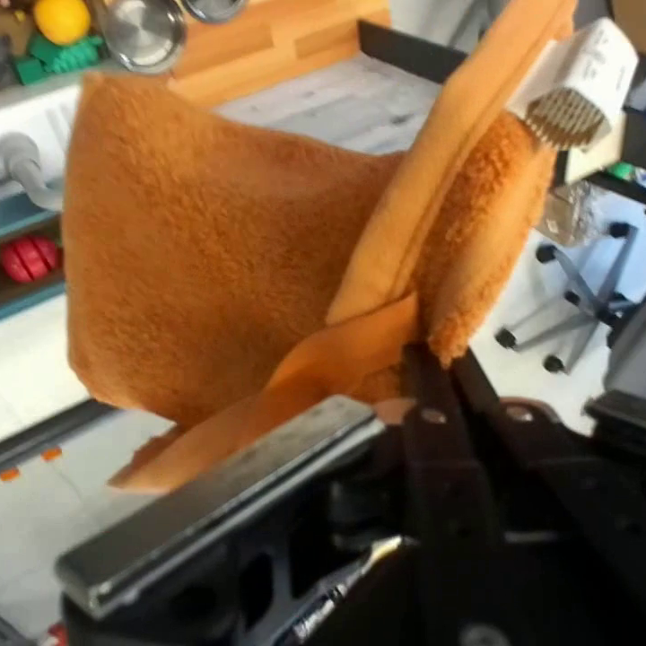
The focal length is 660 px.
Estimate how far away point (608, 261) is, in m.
2.475
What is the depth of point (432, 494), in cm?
9.6
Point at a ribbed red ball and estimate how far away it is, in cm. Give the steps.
Location: (32, 258)
Edge pixels: (24, 237), (38, 279)
Span in the image = √((38 - 24)² + (279 - 237)²) = 44 px
True span ≈ 4.6 cm
Distance = focal length · true span / span in the image = 660 · 4.6 / 44 = 69.0 cm
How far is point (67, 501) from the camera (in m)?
1.755
